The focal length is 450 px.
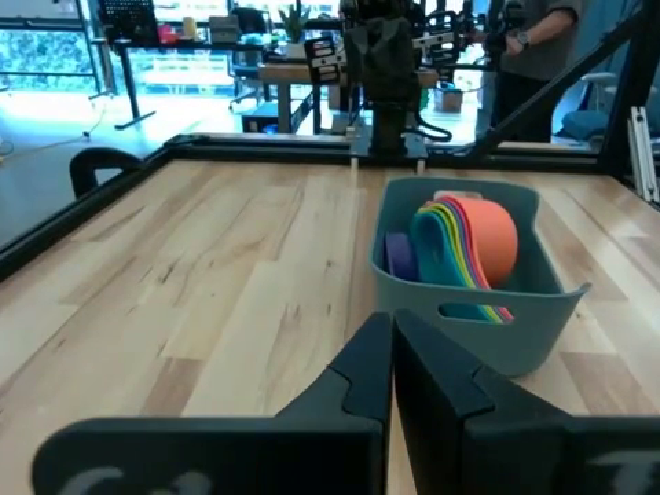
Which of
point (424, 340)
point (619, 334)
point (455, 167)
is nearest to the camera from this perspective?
point (424, 340)

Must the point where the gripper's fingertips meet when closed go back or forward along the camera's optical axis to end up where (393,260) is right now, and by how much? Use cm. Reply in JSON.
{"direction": "forward", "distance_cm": 25.8}

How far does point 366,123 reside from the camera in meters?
0.811

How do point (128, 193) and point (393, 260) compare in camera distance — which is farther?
point (128, 193)

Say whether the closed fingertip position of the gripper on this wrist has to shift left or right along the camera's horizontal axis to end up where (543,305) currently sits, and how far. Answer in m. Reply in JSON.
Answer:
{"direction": "right", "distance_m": 0.117}

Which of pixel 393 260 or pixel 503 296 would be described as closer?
pixel 503 296

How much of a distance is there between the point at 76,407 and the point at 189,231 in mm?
244

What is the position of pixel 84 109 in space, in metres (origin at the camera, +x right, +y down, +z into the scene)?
(-2.078, -1.171, 3.841)

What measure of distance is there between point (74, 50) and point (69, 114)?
1.704ft

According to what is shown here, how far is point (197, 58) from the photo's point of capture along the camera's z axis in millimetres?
3492

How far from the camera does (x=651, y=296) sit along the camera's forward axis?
409 millimetres

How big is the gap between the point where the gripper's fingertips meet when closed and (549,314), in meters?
0.204

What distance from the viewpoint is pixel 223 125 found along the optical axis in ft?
10.717

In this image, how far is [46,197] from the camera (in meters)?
2.453

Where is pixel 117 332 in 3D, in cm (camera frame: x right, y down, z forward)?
(-16.1, 6.4, 34.2)

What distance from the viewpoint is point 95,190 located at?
0.565m

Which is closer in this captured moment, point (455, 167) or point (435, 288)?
point (435, 288)

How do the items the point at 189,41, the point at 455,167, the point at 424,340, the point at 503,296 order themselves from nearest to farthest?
the point at 424,340, the point at 503,296, the point at 455,167, the point at 189,41

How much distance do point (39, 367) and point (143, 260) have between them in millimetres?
147

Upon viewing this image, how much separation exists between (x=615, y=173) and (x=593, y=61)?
0.192m

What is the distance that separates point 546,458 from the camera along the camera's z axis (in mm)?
37

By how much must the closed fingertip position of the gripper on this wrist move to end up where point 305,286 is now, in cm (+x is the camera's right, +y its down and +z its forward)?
(-3.6, 1.6, 29.8)

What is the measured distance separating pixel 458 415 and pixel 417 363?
0.065 ft

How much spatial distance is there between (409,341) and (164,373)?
264mm

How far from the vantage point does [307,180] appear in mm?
653

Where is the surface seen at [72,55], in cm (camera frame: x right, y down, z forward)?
(-211.6, -157.7, 372.5)

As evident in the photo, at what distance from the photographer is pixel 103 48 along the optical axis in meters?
3.671
